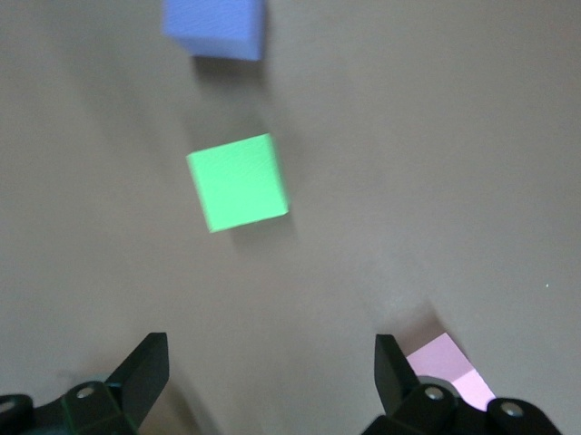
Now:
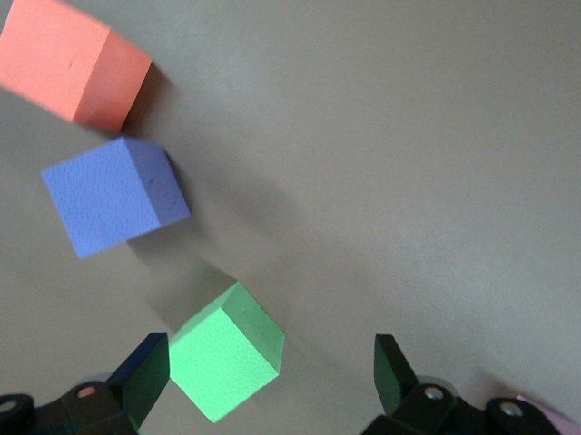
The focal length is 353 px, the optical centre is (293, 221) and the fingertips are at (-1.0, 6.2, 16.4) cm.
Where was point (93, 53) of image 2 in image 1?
out of view
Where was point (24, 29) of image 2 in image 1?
out of view
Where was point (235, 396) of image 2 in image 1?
[241, 216]
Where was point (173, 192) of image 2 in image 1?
[255, 36]
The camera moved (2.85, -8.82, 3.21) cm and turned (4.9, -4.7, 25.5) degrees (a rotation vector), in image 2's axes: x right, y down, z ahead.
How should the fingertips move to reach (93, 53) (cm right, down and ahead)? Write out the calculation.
In image 1: out of view, so can't triangulate
Depth ≈ 21.3 cm
Right of the camera ≈ -12.2 cm
Down from the camera ≈ -10.3 cm
From the fingertips = (right, down, depth) − fingertips = (-12.2, -10.3, 21.3) − (-1.0, 6.2, 16.4) = (-11.2, -16.5, 4.9) cm
Would the fingertips close on that exact spot? no
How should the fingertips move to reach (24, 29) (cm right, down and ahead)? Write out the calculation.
In image 1: out of view, so can't triangulate
Depth ≈ 21.2 cm
Right of the camera ≈ -16.3 cm
Down from the camera ≈ -11.6 cm
From the fingertips = (right, down, depth) − fingertips = (-16.3, -11.6, 21.2) − (-1.0, 6.2, 16.4) = (-15.3, -17.8, 4.8) cm
Would the fingertips close on that exact spot? no
